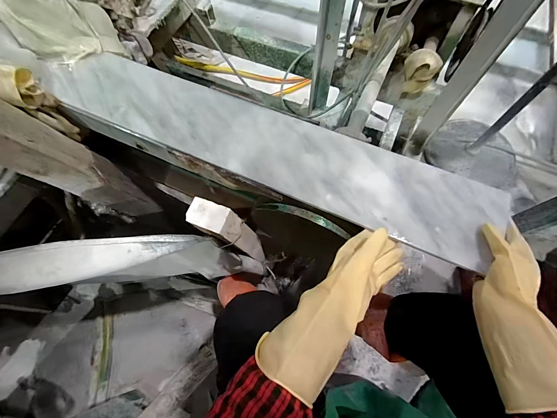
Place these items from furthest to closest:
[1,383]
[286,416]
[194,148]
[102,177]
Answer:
[1,383] > [102,177] > [194,148] > [286,416]

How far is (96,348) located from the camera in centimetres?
102.3

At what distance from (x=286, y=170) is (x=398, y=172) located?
0.19 meters

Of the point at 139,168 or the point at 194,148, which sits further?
the point at 139,168

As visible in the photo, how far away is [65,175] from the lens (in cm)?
58.5

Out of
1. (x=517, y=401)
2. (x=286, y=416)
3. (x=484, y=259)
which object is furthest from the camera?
(x=484, y=259)

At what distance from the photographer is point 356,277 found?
0.34m

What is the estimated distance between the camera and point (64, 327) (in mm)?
1100

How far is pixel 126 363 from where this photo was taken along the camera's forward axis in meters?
1.03

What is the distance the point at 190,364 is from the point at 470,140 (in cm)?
153.3

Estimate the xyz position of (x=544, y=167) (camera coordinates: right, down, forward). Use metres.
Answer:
(1.324, -0.207, 1.365)

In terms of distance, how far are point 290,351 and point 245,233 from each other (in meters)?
0.30

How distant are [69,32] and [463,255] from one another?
0.86 meters

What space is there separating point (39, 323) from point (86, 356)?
22.4cm

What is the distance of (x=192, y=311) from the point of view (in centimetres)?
110.6

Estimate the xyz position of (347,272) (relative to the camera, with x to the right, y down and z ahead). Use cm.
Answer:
(8.6, 8.0, 34.3)

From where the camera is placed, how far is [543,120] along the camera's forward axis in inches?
57.19

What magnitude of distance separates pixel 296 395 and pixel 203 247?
0.39m

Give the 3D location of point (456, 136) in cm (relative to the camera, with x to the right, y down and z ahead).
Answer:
(89.5, -36.6, 138.1)

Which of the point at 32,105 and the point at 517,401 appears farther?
the point at 32,105

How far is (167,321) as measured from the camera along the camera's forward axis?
1099mm

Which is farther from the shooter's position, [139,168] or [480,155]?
[480,155]

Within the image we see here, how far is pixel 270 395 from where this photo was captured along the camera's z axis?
0.28m
